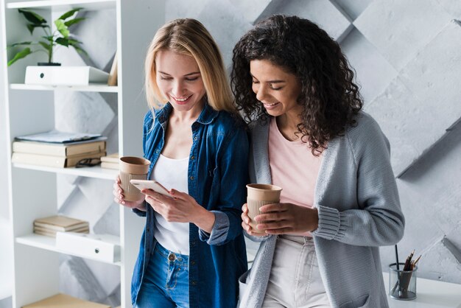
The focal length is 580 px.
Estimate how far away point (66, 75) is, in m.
2.299
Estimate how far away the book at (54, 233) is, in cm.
262.9
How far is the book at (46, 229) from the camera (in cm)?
263.5
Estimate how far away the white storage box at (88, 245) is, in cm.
236.3
